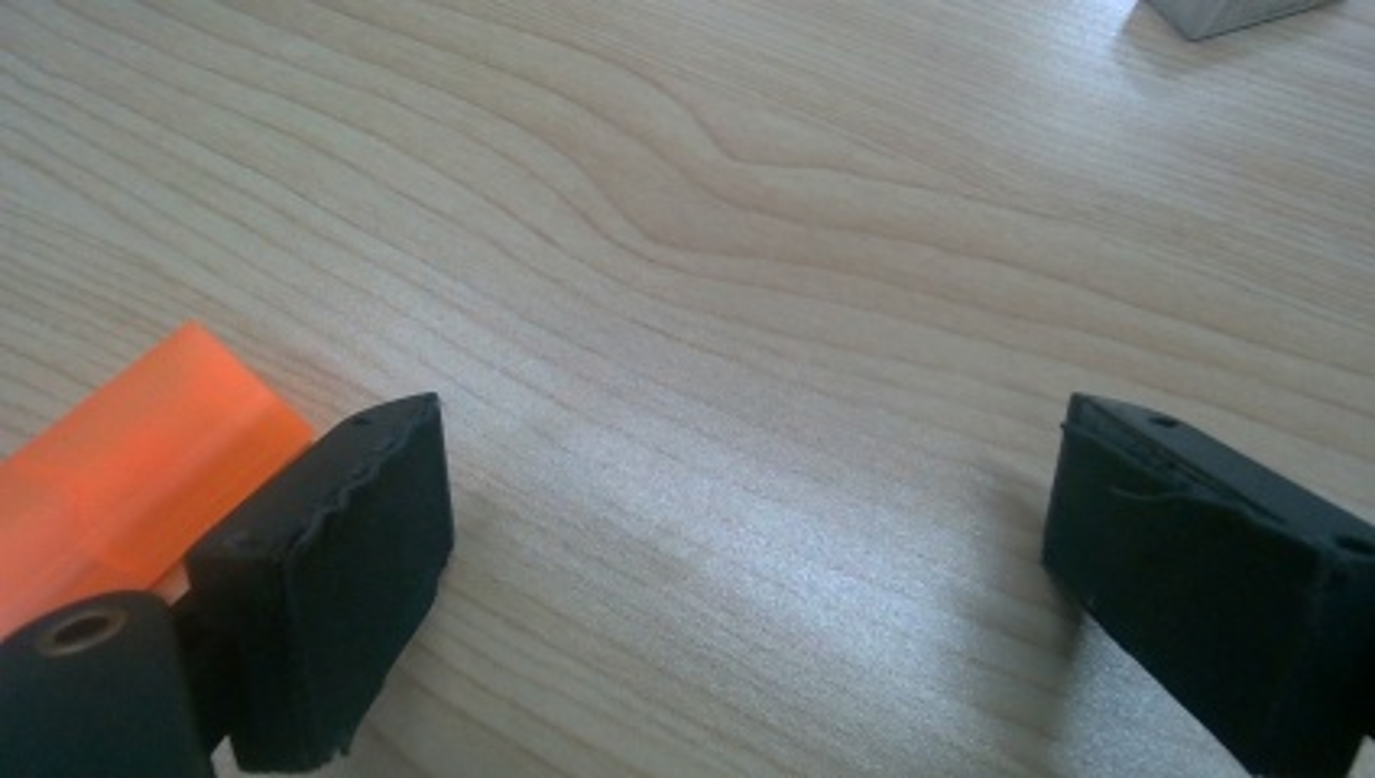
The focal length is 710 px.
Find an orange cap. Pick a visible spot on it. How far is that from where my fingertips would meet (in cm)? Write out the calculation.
Where the fingertips would meet: pixel (741, 442), depth ≈ 11.2 cm
Orange cap: pixel (173, 442), depth ≈ 9.1 cm
Ahead = object depth − fingertip depth = 9.1 − 11.2 = -2.1 cm
Right of the fingertips ≈ -7.6 cm
Down from the fingertips ≈ -0.1 cm
Total distance = √(ahead² + right² + down²) = √((-2.1)² + (-7.6)² + (-0.1)²) = 7.9 cm
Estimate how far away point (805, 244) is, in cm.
12.5
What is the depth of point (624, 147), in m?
0.14
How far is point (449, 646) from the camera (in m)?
0.09
